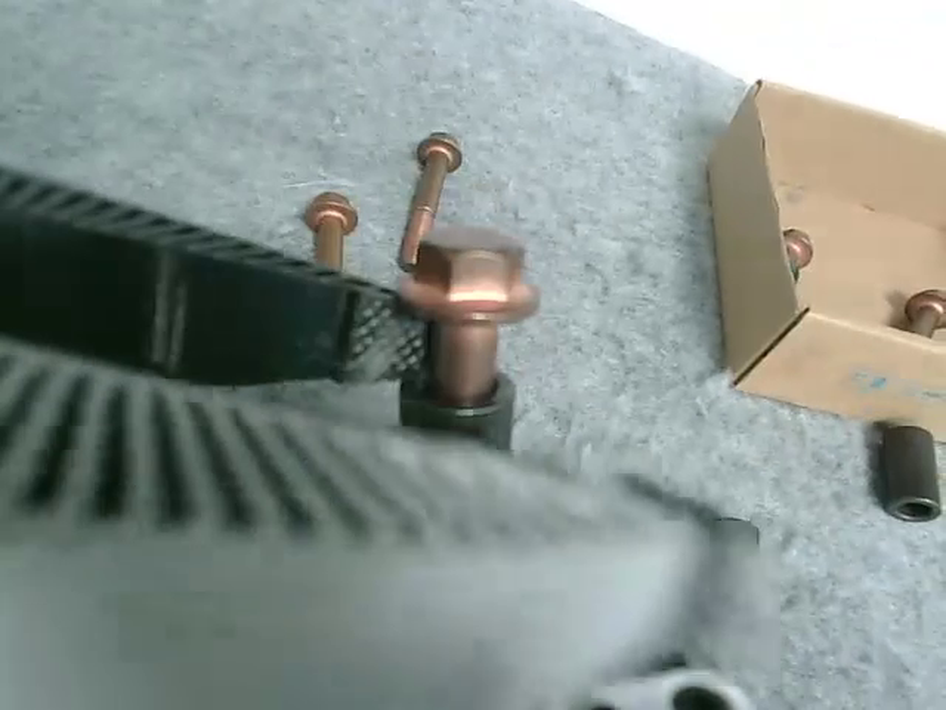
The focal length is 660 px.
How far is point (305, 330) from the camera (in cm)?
9.6
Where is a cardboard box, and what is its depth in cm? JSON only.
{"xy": [852, 176], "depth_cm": 36.1}
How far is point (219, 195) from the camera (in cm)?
27.4
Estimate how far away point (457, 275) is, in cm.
8.9
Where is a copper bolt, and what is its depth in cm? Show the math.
Position in the image: (330, 218)
Endpoints: (305, 221), (344, 234)
Span in the image = √((344 - 305)² + (234 - 221)²) = 41 px
True span ≈ 1.6 cm
Depth = focal length · true span / span in the image = 660 · 1.6 / 41 = 25.8 cm
